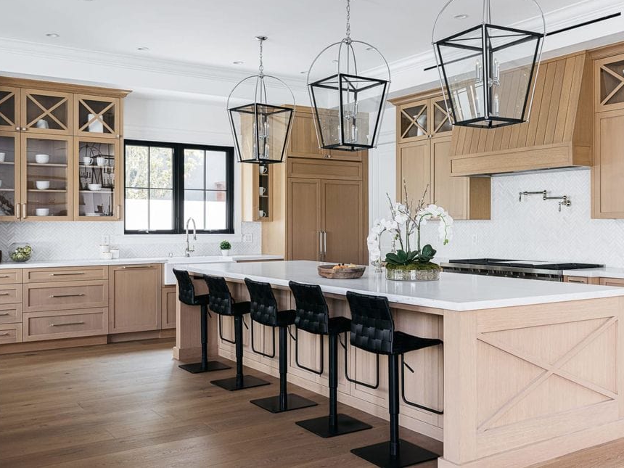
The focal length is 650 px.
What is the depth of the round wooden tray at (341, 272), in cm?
443.0
